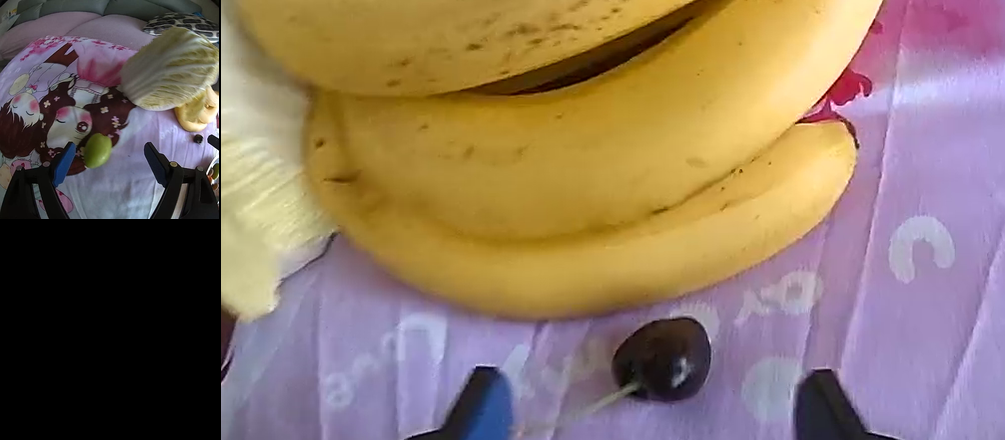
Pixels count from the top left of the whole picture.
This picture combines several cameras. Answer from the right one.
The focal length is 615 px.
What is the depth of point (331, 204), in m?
0.174
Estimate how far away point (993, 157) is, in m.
0.172
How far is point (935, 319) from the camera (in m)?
0.158
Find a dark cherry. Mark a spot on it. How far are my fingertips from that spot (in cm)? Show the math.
Where the fingertips would meet: at (651, 386), depth ≈ 12.9 cm
Dark cherry: at (662, 358), depth ≈ 15.6 cm
Ahead = object depth − fingertip depth = 15.6 − 12.9 = 2.7 cm
Right of the fingertips ≈ 0.3 cm
Down from the fingertips ≈ 0.0 cm
Straight-line distance = √(ahead² + right² + down²) = √(2.7² + 0.3² + 0.0²) = 2.7 cm
